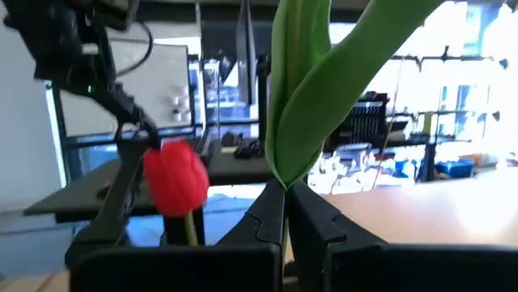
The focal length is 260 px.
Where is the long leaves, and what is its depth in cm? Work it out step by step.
Pixel: (299, 97)
Edge pixels: (273, 24), (361, 93)
Span in the image = sqrt((361 - 273)**2 + (93 - 24)**2) = 112 px
True span ~ 4.2 cm
Depth = focal length * true span / span in the image = 260 * 4.2 / 112 = 9.8 cm
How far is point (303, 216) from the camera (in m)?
0.08
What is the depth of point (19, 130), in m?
2.65
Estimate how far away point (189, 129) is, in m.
3.12
